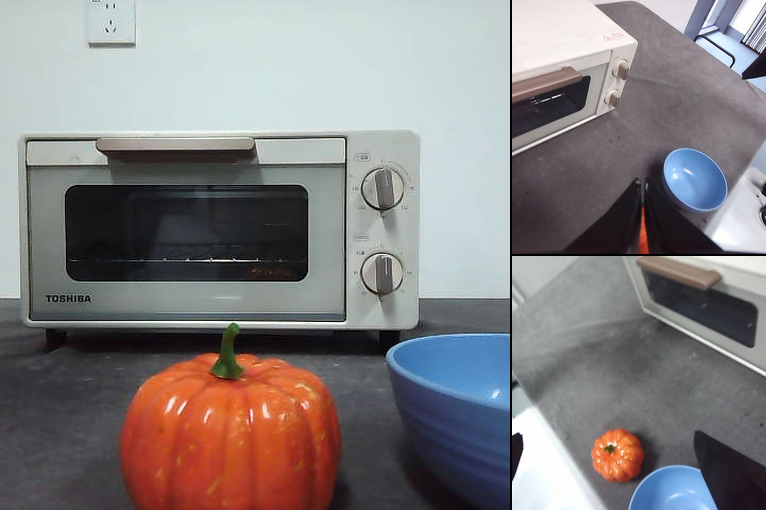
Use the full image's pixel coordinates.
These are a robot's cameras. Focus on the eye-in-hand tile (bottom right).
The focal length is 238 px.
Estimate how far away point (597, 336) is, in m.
0.590
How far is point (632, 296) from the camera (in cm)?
62.1
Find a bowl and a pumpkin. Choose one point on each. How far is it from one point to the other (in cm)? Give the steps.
Bowl: at (673, 489), depth ≈ 33.8 cm
Pumpkin: at (617, 454), depth ≈ 35.8 cm
Offset across the image ≈ 8.8 cm
Depth offset = 35.8 - 33.8 = 2.0 cm
Distance = √(offset across the image² + depth offset²) = √(8.8² + 2.0²) = 9.0 cm
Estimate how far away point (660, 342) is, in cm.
50.7
